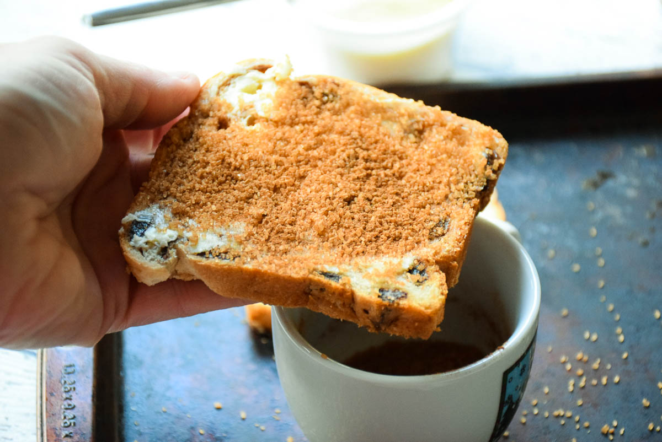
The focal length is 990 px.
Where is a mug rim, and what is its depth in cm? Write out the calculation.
Position in the image: (434, 376)
Edge pixels: (318, 362), (540, 301)
Size in the image = sqrt((540 - 318)^2 + (362 - 301)^2) = 230 px
True size ≈ 7.5 cm
Depth = focal length * true size / size in the image = 990 * 7.5 / 230 = 32.3 cm
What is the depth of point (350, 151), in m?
0.36
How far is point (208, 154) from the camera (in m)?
0.36
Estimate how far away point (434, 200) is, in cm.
35.1
